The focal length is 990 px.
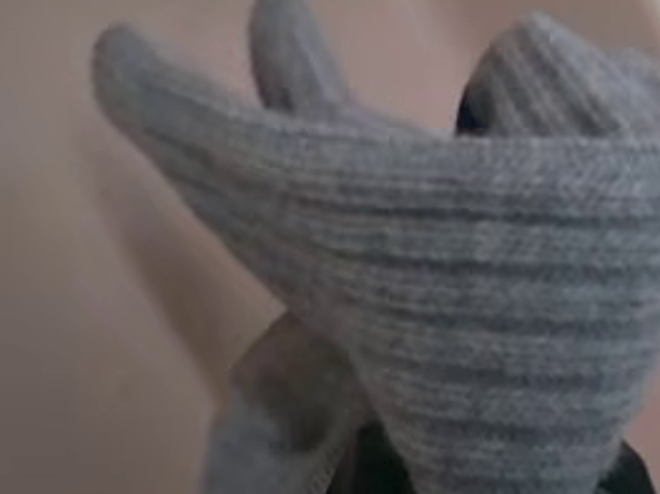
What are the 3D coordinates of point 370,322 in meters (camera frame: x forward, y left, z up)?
(0.061, -0.002, -0.005)

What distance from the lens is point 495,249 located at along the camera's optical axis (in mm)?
56

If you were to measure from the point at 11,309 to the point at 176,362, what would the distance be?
3.1cm

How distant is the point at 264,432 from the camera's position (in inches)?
4.43

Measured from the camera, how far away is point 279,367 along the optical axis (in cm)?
11.5

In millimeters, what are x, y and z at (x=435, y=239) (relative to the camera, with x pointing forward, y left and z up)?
(57, -6, 0)

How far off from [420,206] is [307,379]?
5.5 centimetres

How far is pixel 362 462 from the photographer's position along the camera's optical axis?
0.226ft

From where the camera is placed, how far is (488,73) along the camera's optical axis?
0.244ft

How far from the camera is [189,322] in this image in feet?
0.602

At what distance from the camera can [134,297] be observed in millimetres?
179

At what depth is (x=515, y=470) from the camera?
2.32 inches

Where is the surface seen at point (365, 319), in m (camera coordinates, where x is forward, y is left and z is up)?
(0.061, -0.002, -0.005)

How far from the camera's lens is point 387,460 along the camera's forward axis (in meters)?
0.069
